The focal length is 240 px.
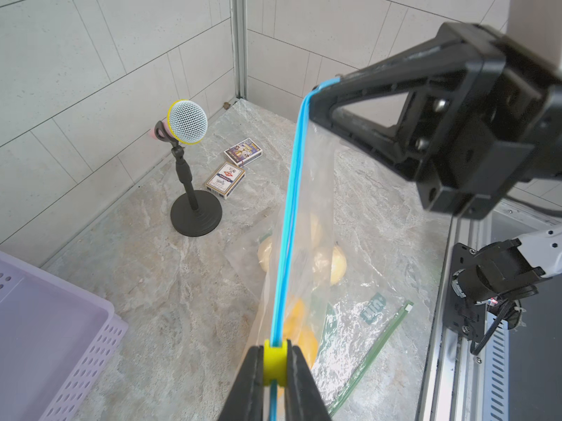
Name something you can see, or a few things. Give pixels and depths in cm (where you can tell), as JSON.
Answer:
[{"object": "taut blue zip strip", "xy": [291, 204], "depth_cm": 10.9}, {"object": "clear zip-top bag", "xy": [318, 189]}]

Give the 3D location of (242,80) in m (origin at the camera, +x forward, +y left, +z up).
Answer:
(0.773, 0.127, 0.391)

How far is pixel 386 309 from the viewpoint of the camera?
46.3 centimetres

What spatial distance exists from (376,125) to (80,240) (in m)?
0.579

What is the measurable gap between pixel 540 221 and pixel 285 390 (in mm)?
869

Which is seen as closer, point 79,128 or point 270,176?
point 79,128

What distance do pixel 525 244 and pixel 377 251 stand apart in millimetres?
234

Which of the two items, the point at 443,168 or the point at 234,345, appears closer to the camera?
the point at 443,168

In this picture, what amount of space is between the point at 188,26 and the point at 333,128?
0.558m

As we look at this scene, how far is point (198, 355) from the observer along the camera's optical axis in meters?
0.387

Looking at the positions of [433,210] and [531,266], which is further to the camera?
[531,266]

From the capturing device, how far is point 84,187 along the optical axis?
18.92 inches

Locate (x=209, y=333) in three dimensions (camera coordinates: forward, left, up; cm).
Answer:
(40.7, 12.7, -20.4)

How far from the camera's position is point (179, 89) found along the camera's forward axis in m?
0.592

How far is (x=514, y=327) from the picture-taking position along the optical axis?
455mm

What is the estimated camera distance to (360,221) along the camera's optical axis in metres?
0.572

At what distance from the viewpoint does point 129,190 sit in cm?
54.9

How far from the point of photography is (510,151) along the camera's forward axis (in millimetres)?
113
